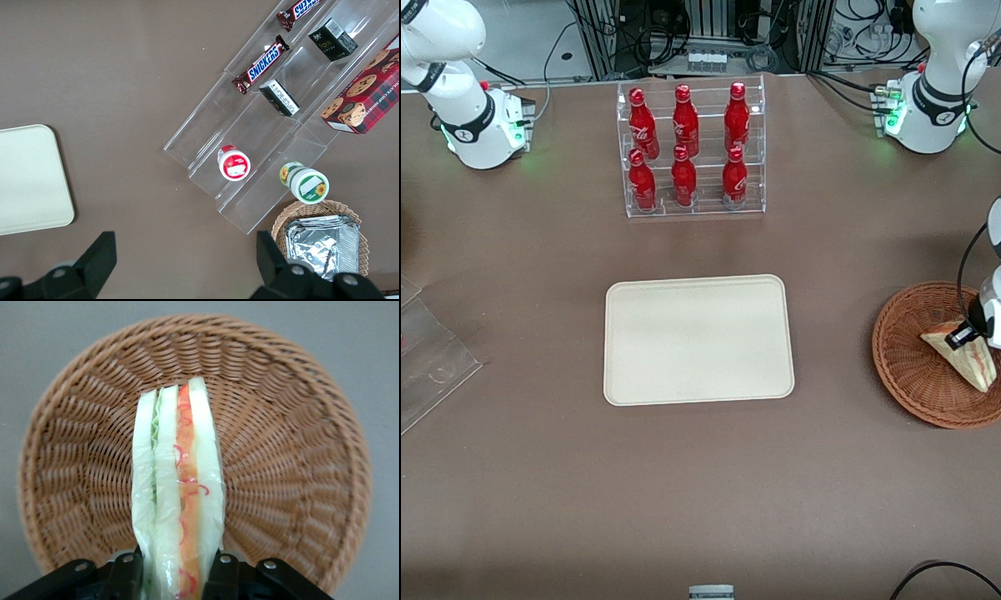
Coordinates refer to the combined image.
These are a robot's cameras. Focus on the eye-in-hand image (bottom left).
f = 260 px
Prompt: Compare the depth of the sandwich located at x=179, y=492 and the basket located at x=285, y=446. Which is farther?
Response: the basket

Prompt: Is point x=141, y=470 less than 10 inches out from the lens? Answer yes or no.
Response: yes

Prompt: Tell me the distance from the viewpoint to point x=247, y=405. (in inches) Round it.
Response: around 10 inches

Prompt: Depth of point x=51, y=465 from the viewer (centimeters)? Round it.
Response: around 23 centimeters

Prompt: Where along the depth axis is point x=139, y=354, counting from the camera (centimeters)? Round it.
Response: around 21 centimeters

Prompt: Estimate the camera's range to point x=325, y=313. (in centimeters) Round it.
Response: around 25 centimeters

